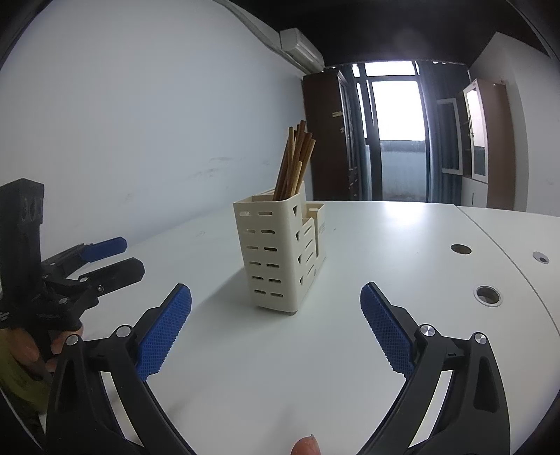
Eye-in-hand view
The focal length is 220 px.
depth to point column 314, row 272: 34 cm
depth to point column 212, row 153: 107 cm
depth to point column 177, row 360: 20 cm
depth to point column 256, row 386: 17 cm
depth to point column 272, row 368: 19 cm
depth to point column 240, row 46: 111 cm
